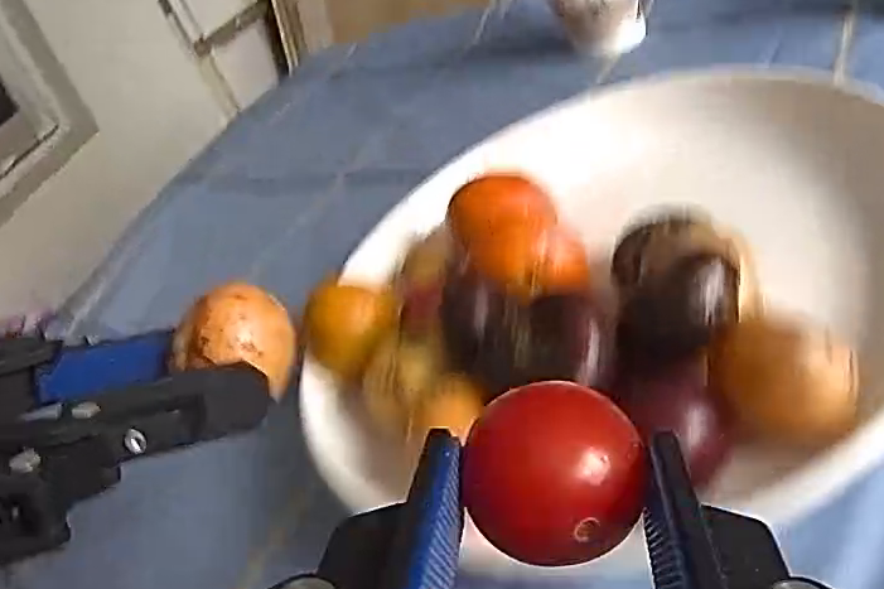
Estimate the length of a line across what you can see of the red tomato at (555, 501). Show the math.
Physical size: about 2.9 cm
Opposite edges: (555, 380), (555, 568)
Apparent size = 568 - 380 = 188 px
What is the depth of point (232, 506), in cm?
29.4
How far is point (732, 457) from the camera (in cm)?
20.8
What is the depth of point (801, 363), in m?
0.19
